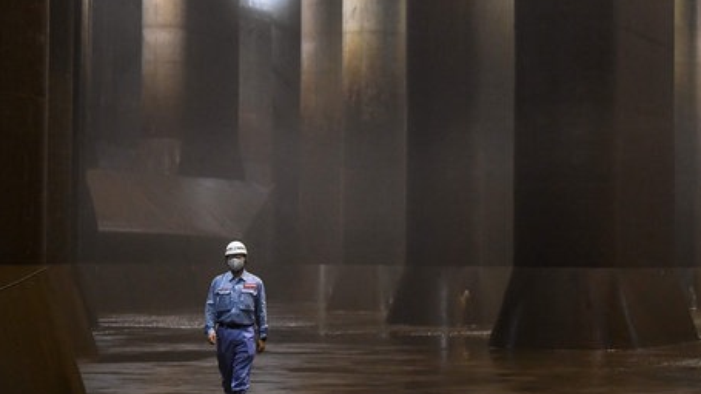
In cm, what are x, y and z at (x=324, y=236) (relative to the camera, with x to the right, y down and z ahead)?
(-72, 108, 4722)

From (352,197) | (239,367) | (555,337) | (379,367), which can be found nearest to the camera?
(239,367)

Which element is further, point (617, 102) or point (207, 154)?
point (207, 154)

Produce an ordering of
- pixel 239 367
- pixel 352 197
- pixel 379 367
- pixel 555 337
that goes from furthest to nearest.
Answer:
pixel 352 197, pixel 555 337, pixel 379 367, pixel 239 367

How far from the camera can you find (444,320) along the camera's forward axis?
32822mm

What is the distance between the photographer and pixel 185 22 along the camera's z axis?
46.0 metres

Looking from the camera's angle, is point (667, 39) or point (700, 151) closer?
point (667, 39)

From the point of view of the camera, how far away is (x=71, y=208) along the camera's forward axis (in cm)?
2593

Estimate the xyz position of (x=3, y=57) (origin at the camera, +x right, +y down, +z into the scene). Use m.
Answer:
(-2.54, -1.02, 12.65)

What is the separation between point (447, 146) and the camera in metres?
32.8

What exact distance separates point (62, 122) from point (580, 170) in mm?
7720

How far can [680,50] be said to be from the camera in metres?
41.0

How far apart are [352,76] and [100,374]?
71.8 ft

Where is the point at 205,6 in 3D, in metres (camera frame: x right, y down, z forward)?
(-3.91, -5.13, 46.55)

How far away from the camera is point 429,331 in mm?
30326

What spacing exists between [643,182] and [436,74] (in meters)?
7.47

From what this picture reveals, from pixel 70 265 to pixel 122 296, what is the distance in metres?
17.3

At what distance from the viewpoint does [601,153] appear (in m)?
25.2

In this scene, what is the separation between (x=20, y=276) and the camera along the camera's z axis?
12.7m

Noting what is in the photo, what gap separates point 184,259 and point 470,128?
12818 mm

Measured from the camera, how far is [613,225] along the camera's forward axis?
2521 centimetres

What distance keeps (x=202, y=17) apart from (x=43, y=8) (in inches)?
1322
